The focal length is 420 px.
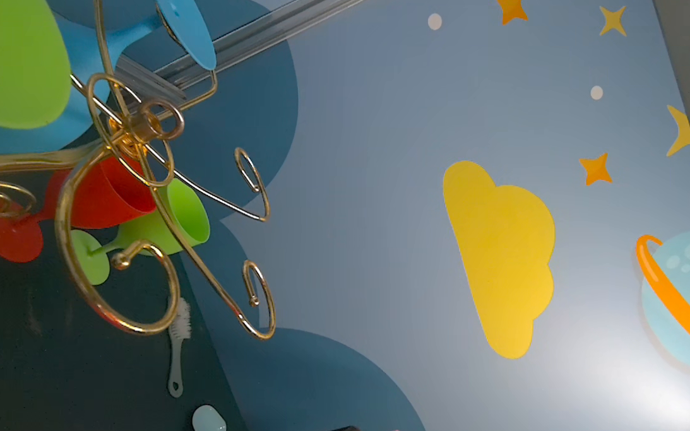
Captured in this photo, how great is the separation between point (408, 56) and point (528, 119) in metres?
0.241

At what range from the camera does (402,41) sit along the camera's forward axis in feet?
2.650

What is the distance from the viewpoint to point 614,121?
74.0cm

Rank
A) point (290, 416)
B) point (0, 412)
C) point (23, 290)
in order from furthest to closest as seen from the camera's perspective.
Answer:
1. point (290, 416)
2. point (23, 290)
3. point (0, 412)

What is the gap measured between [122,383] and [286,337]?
0.320 meters

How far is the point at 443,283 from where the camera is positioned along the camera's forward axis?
0.785 meters

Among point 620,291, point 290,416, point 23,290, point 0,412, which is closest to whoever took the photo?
point 0,412

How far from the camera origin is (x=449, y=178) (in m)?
0.789

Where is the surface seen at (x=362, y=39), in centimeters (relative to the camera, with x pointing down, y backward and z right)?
(-29.2, -82.1, 3.6)

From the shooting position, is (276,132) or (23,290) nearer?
(23,290)

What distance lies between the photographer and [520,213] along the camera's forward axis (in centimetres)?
76.4

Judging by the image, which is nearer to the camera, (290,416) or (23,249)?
(23,249)

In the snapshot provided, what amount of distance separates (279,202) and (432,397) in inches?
18.29

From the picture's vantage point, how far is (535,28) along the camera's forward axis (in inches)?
30.22

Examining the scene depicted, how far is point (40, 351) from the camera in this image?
487 mm

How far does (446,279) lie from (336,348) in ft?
0.816

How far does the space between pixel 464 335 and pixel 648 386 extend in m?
0.352

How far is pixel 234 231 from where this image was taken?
2.821 feet

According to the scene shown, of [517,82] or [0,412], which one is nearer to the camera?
[0,412]

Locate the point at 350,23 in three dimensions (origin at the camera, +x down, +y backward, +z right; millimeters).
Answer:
(-319, -825, 15)

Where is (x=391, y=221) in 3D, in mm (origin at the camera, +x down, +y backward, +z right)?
(16, -806, 90)

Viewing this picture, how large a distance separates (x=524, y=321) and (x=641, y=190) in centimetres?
29.9

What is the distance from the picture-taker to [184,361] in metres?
0.709
